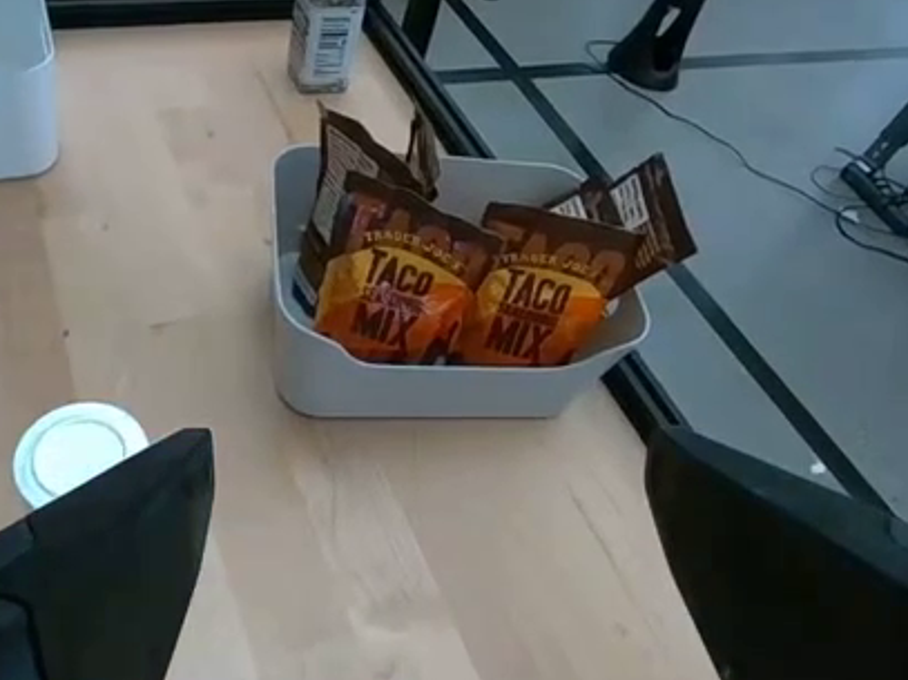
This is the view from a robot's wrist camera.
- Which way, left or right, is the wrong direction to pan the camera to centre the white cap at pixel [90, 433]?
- Right
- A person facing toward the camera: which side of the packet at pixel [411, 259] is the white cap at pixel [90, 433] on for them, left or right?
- Right
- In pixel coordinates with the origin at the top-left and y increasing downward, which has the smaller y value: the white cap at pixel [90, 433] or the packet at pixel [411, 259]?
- The packet
